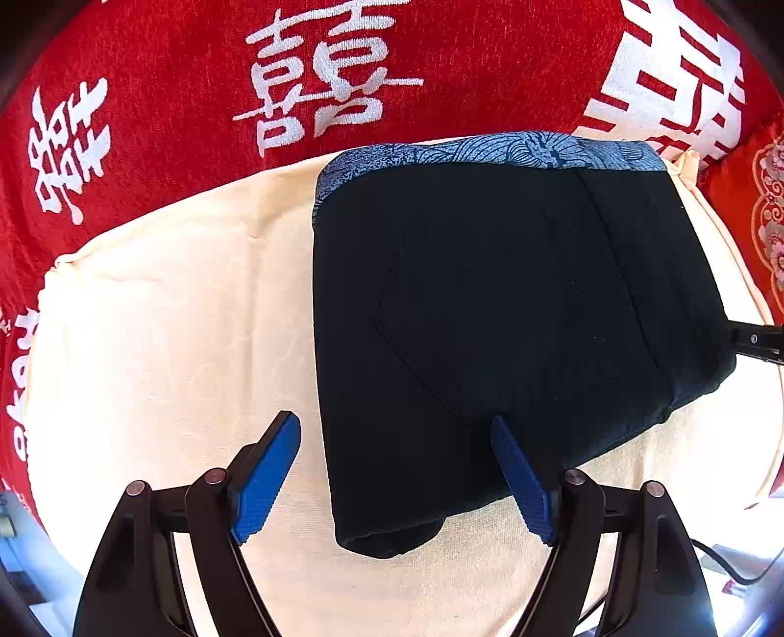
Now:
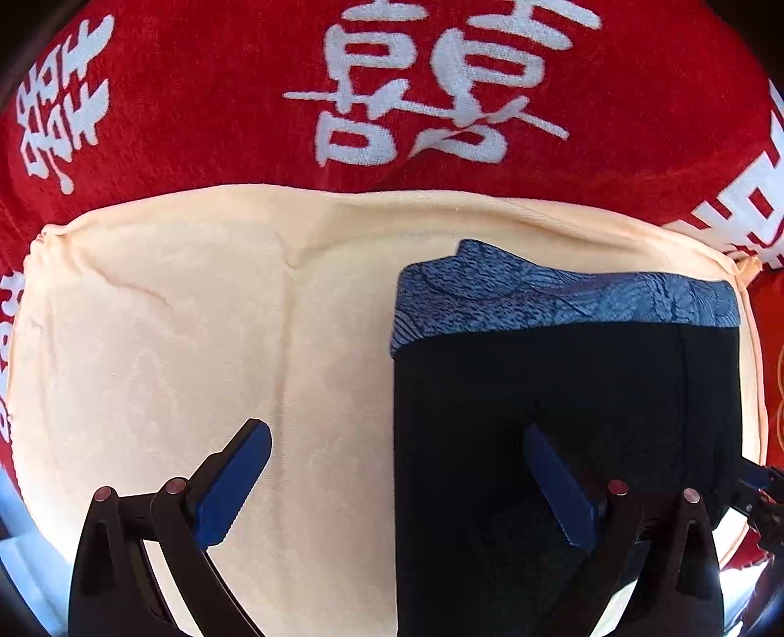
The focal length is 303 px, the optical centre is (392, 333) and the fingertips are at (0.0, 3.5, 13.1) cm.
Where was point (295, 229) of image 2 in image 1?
[252, 208]
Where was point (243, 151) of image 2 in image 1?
[210, 163]
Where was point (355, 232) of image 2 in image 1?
[295, 200]
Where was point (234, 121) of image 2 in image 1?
[202, 143]
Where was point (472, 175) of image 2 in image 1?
[366, 132]
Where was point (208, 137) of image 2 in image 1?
[184, 159]
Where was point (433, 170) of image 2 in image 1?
[338, 138]
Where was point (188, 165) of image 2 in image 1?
[172, 182]
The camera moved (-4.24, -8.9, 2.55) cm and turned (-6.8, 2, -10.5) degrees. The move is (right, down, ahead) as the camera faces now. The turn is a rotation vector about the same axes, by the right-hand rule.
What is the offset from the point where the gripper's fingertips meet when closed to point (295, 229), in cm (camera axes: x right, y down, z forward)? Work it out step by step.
Match in image 1: (252, 208)
Lens distortion: too large to triangulate
Estimated depth: about 18.5 cm
Right of the camera: about -6.5 cm
Down from the camera: about -6.9 cm
From the fingertips = (right, down, depth) - fingertips = (-6.5, -6.9, 18.5) - (0.0, 3.5, 13.1) = (-6.5, -10.4, 5.4) cm
Would closing now pinch that exact spot? no
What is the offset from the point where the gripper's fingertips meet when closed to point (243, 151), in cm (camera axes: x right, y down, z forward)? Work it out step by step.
Match in image 1: (210, 163)
Lens distortion: too large to triangulate
Estimated depth: about 16.1 cm
Right of the camera: about -10.2 cm
Down from the camera: about -12.5 cm
From the fingertips = (right, down, depth) - fingertips = (-10.2, -12.5, 16.1) - (0.0, 3.5, 13.1) = (-10.2, -16.0, 3.0) cm
Would closing now pinch that exact spot? no
